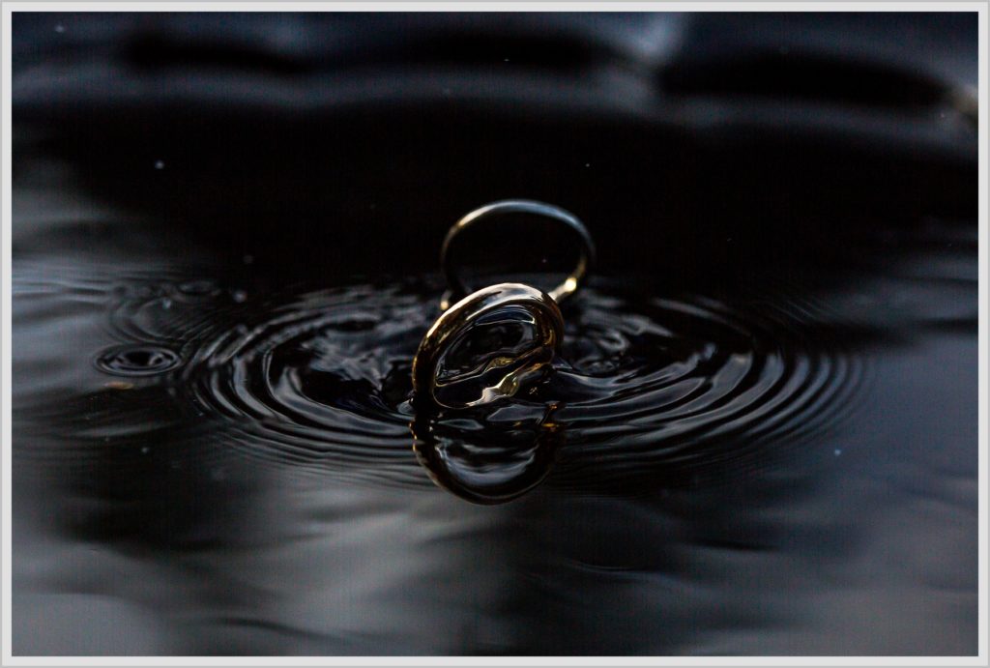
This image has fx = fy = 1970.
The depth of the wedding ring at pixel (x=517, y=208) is 27.7 cm.
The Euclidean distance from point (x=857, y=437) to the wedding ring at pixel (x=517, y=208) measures 5.7 cm.
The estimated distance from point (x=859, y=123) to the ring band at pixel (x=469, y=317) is 13.7 cm.
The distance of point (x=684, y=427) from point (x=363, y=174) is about 10.6 cm.
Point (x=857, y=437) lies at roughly 25.9 cm from the camera.
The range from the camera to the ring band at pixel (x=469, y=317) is 24.8 cm.
